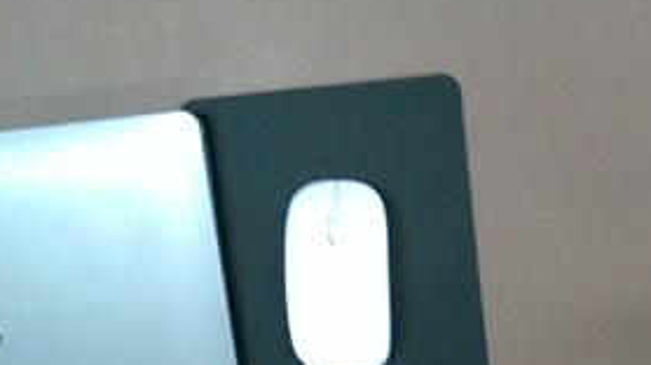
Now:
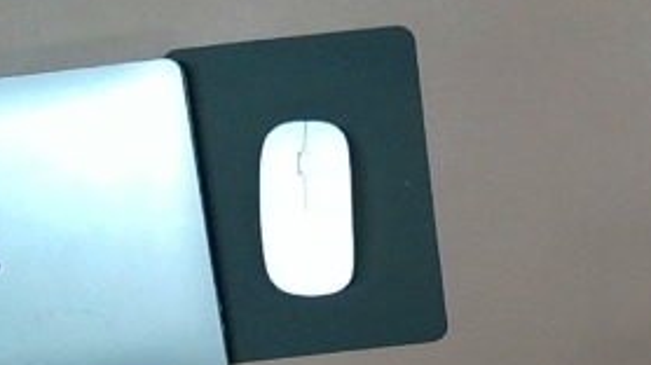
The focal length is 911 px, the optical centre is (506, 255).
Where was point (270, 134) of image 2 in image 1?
[298, 195]
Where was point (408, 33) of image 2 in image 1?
[453, 82]
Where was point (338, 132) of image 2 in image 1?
[373, 193]
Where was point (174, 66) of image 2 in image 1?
[192, 119]
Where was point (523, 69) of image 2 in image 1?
[582, 122]
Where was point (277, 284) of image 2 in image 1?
[305, 360]
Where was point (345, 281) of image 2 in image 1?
[381, 359]
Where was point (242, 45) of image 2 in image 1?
[268, 95]
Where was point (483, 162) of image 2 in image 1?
[536, 227]
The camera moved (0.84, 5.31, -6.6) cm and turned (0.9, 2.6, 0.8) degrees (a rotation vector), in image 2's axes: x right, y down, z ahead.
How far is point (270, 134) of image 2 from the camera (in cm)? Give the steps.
Match in image 1: (298, 195)
Lens distortion: small
Without the rotation = (298, 195) rotated by (-0.9, -2.6, -0.8) degrees = (253, 212)
Shift in y = 212 - 134 = 78 px
Pixels from centre = 212 - 255 = -43 px
Depth = (focal length * move down - pixels from centre * move ahead) / shift = (911 * 5.31 - (-43) * (-6.6)) / 78 = (4837.41 - 283.8) / 78 = 4553.61 / 78 = 58.4 cm
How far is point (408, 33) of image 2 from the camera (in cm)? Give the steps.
Match in image 1: (453, 82)
Lens distortion: small
Without the rotation = (453, 82) rotated by (-0.9, -2.6, -0.8) degrees = (409, 97)
Shift in y = 97 - 33 = 64 px
Pixels from centre = 97 - 255 = -158 px
Depth = (focal length * move down - pixels from centre * move ahead) / shift = (911 * 5.31 - (-158) * (-6.6)) / 64 = (4837.41 - 1042.8) / 64 = 3794.61 / 64 = 59.3 cm
